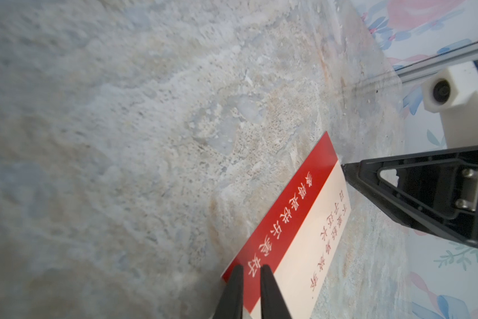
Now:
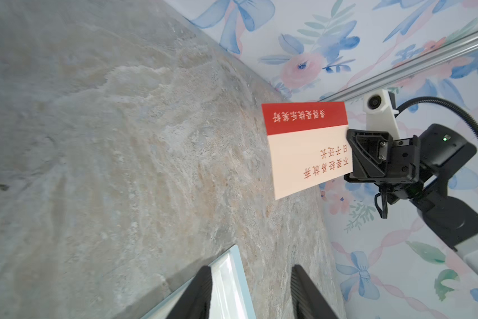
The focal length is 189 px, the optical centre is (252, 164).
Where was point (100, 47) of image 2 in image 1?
out of view
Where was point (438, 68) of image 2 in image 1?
out of view
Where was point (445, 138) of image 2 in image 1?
moved
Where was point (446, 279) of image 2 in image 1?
out of view
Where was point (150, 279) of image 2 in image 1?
out of view
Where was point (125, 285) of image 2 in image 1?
out of view
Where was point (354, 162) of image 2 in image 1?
moved
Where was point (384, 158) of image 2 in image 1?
moved
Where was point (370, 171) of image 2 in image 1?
moved
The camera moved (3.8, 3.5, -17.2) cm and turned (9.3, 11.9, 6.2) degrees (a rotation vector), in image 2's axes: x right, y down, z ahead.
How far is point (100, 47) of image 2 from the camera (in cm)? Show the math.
Same point in image 1: out of view, so can't triangulate
Depth by eye ≈ 18.6 cm
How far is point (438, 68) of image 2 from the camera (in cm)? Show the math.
Same point in image 1: out of view, so can't triangulate
Depth by eye ≈ 55.1 cm
